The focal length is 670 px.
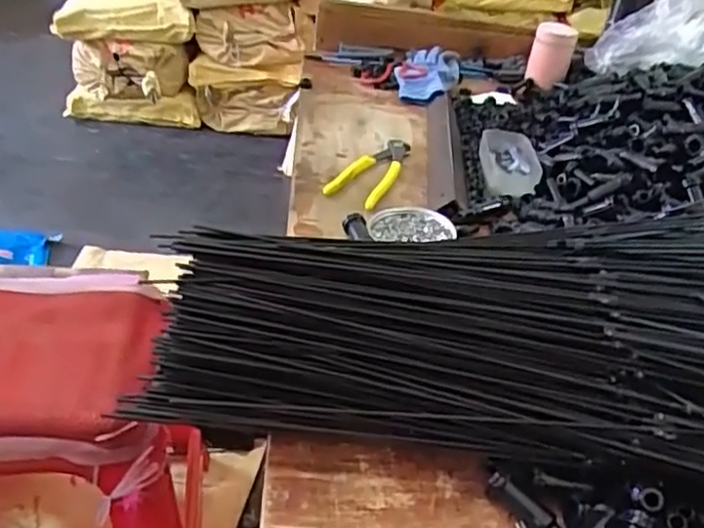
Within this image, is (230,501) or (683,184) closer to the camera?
(683,184)

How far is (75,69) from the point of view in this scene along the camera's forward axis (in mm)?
2266

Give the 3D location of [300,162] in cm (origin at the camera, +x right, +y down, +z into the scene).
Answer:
(-6.3, -12.4, 81.8)

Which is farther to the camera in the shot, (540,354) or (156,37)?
(156,37)

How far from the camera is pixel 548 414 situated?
0.434 m

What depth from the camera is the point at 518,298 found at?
0.471 meters

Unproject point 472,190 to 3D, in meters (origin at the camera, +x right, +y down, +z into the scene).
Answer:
(0.141, -0.086, 0.779)

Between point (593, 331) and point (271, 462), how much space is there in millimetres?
235

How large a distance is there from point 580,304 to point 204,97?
6.611 ft

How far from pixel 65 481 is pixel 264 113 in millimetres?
1433

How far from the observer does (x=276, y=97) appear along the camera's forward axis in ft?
7.492

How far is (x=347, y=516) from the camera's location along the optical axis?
0.435 metres

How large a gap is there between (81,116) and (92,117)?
0.033 metres

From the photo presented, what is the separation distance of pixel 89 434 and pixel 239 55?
1.707 m

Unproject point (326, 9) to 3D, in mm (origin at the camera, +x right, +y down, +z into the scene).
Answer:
(-40, -401, 1044)

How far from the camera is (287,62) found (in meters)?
2.232

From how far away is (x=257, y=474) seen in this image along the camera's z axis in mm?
1282

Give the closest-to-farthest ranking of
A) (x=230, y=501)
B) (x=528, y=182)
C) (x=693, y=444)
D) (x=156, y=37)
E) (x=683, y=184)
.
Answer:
1. (x=693, y=444)
2. (x=683, y=184)
3. (x=528, y=182)
4. (x=230, y=501)
5. (x=156, y=37)

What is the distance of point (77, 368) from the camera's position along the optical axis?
86.2 cm

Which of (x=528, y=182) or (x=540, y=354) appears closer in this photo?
(x=540, y=354)

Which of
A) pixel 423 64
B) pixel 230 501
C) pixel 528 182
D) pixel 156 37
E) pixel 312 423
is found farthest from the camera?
pixel 156 37

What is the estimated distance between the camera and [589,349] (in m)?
0.450

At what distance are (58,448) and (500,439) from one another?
579 mm
